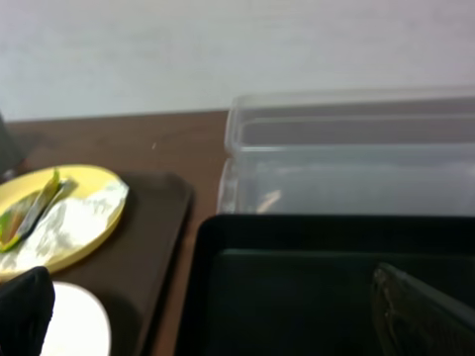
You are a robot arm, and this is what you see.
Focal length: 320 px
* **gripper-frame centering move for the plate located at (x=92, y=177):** 14.7cm left; 10.2cm down
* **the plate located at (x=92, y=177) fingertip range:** 35.3cm
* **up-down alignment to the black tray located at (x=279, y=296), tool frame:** 13.2cm down
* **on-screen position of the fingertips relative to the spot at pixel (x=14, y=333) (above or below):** above
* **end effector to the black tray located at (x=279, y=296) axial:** 13.2cm
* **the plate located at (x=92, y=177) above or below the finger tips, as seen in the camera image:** above
